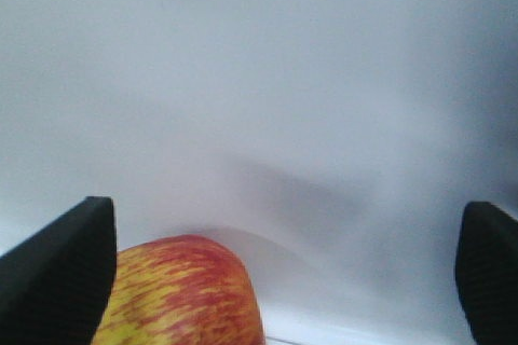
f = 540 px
**Question:** what sideways move puts the gripper in line with the apple at (179, 312)? Reply in plain English.
**Answer:** Should be 3.1 centimeters left.

**Question:** What forward advance puts the fingertips level with the apple at (179, 312)? Reply in plain English.
**Answer:** Roughly 1.8 centimeters.

